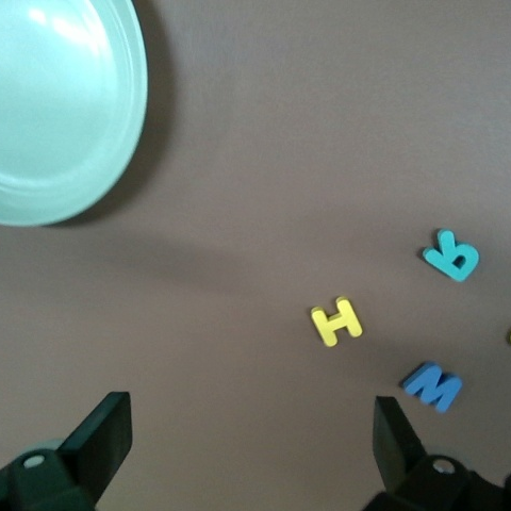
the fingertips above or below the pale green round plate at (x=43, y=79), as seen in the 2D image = below
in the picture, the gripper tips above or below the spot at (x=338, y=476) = above
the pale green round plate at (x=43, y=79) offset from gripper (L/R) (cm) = left by 15
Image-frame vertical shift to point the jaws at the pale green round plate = up
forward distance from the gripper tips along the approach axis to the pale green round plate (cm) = 12
